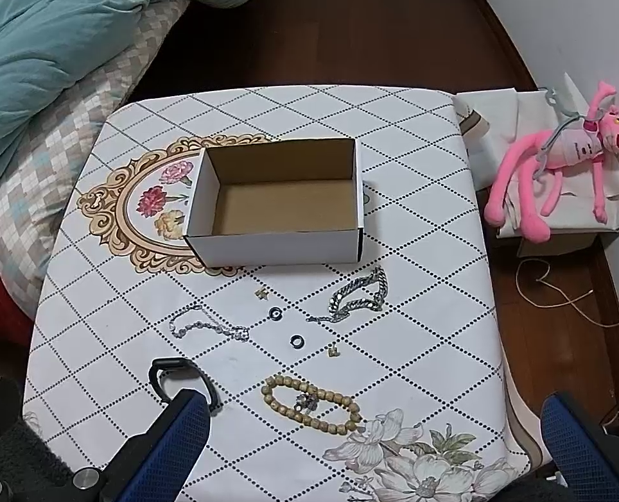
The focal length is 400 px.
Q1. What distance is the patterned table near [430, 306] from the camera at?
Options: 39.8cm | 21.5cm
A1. 39.8cm

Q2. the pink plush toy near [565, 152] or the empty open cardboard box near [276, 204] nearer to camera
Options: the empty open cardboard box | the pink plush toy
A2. the empty open cardboard box

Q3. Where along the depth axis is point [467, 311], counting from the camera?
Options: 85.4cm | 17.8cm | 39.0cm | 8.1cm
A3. 39.0cm

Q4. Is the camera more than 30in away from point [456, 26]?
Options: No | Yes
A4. Yes

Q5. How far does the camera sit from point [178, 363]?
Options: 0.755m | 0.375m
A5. 0.375m

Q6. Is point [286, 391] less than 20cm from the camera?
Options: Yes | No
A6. No

